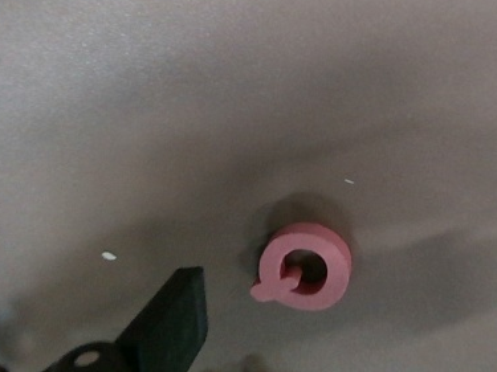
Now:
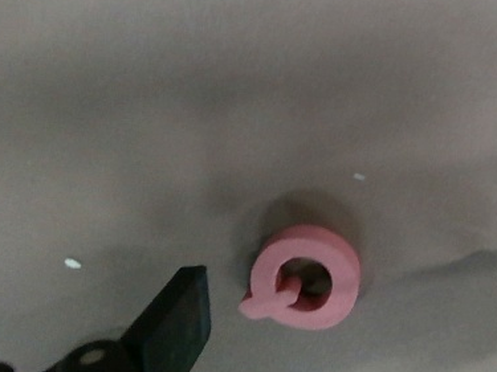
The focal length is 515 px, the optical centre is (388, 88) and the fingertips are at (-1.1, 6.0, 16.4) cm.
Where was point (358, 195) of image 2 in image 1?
[349, 195]
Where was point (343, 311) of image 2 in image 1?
[338, 294]
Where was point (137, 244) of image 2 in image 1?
[162, 239]
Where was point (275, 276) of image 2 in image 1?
[279, 265]
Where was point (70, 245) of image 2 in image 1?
[106, 240]
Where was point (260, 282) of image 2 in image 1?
[267, 270]
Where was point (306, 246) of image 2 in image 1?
[306, 240]
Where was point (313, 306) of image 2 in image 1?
[312, 290]
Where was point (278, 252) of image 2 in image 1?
[282, 245]
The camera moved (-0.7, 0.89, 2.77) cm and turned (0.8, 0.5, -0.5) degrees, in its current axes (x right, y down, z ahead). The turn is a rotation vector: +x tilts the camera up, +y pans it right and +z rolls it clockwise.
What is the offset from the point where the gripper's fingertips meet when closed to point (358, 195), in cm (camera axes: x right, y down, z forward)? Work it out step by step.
Same point in image 1: (349, 195)
Lens distortion: small
Corrected for the turn = (349, 195) rotated by (-0.8, -0.5, 0.5) degrees = (343, 202)
Disparity in x = 343 - 358 = -15 px
Pixels from centre = 343 - 388 = -45 px
Depth = (focal length * move right - pixels from centre * move ahead) / disparity = (515 * (-0.7) - (-45) * 2.77) / (-15) = (-360.5 - (-124.65)) / (-15) = -235.85 / (-15) = 15.7 cm
Right of the camera = (x - centre x) * depth / focal length = (358 - 388) * 15.7 / 515 = -0.9 cm
Down from the camera = (y - centre y) * depth / focal length = (195 - 88) * 15.7 / 515 = 3.3 cm
From the fingertips = (right, down, depth) - fingertips = (-0.9, 3.3, 15.7) - (-1.1, 6.0, 16.4) = (0.2, -2.7, -0.7) cm
Between the fingers? no
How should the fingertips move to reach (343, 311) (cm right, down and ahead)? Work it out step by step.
Same point in image 1: (338, 294)
Lens distortion: small, but the point shifts too little to triangulate reliably
Depth: about 15.4 cm
Right of the camera = (x - centre x) * depth / focal length = (343 - 388) * 15.4 / 515 = -1.3 cm
Down from the camera = (y - centre y) * depth / focal length = (311 - 88) * 15.4 / 515 = 6.7 cm
From the fingertips = (right, down, depth) - fingertips = (-1.3, 6.7, 15.4) - (-1.1, 6.0, 16.4) = (-0.2, 0.7, -1.0) cm
Between the fingers? yes
